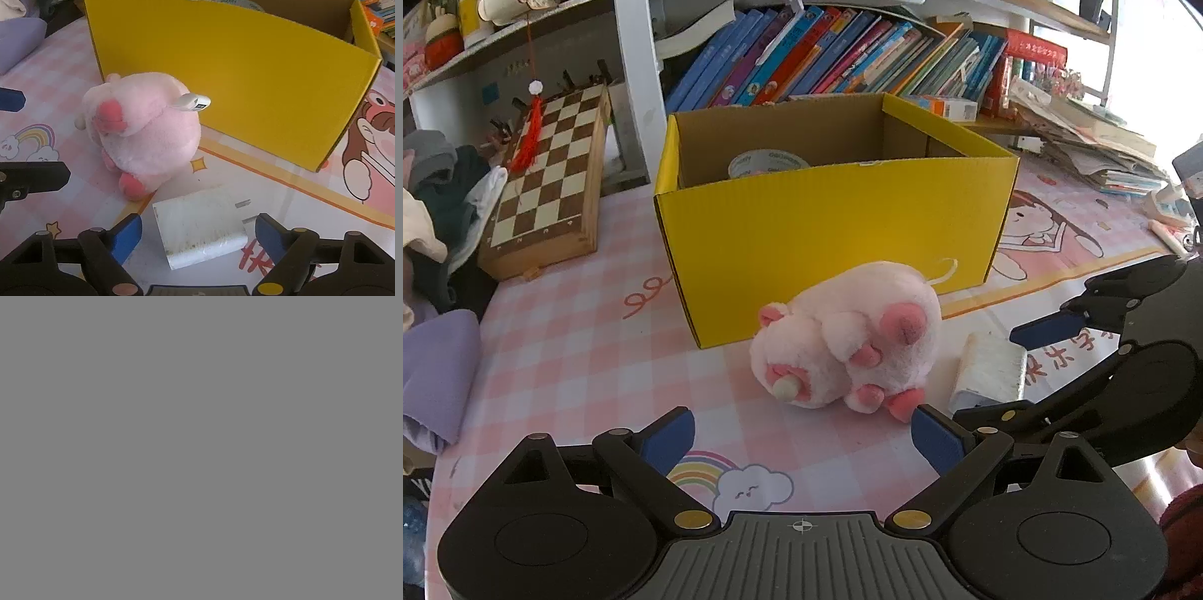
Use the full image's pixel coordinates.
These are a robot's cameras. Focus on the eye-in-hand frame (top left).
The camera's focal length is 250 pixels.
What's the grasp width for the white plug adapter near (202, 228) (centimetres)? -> I'd say 5 cm.
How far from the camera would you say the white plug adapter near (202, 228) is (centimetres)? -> Close to 14 cm.
